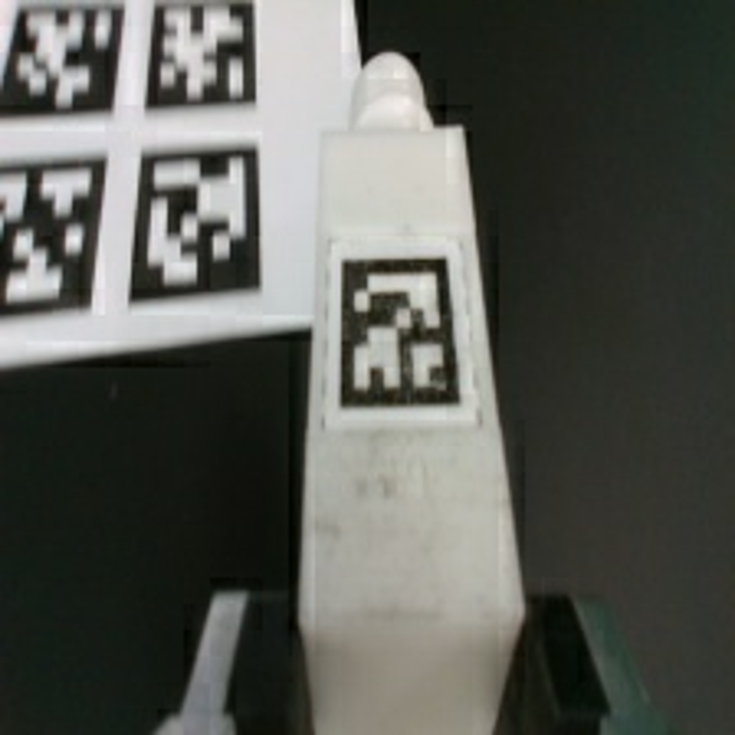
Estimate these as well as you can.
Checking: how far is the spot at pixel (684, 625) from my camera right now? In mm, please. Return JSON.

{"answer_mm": 168}

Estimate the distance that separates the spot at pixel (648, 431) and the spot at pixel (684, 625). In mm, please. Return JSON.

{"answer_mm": 41}

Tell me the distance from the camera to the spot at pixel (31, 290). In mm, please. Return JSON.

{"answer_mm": 190}

